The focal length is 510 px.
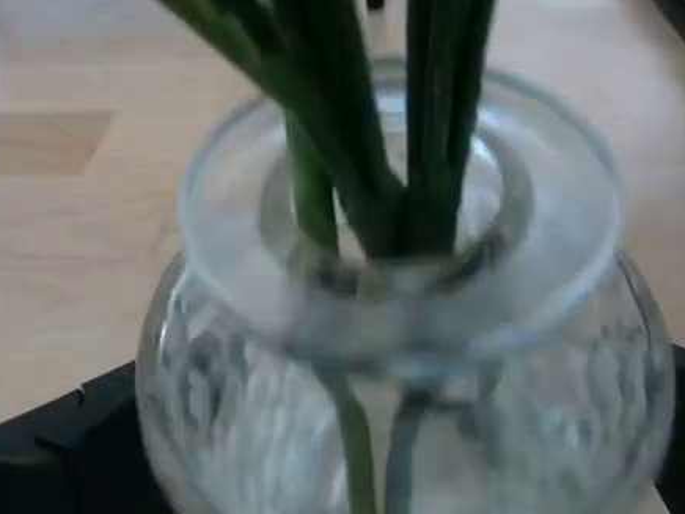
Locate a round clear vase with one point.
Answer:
(407, 288)

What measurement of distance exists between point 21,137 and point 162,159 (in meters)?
0.08

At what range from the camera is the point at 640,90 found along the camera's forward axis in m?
0.23

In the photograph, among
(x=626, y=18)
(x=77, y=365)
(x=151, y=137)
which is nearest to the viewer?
(x=77, y=365)

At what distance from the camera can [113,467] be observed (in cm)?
6.9

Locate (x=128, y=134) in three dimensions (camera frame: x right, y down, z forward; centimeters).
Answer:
(-9.9, -5.7, 23.8)

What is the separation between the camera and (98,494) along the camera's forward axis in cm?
6.6

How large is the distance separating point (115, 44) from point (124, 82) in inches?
1.81

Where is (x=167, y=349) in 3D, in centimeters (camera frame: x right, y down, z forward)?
(-2.9, 1.6, 8.6)

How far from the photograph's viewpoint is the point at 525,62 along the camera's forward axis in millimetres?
254

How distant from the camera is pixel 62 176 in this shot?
22.0cm

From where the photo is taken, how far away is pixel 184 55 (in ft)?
0.93

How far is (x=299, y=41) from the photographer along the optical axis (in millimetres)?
57

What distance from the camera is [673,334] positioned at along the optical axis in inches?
5.88

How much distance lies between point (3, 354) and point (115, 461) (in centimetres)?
12.2

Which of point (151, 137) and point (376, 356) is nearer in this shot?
point (376, 356)

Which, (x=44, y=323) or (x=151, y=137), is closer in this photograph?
(x=44, y=323)
